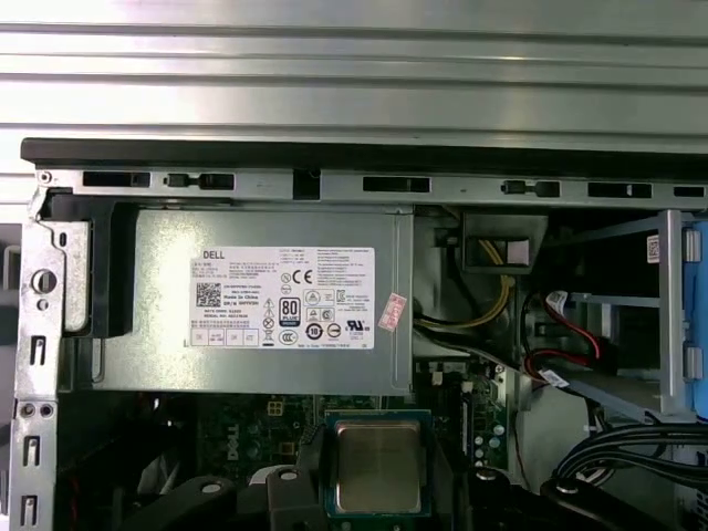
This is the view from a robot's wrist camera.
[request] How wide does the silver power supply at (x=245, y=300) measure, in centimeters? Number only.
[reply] 10.6
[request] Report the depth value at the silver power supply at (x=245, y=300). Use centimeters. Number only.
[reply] 18.3
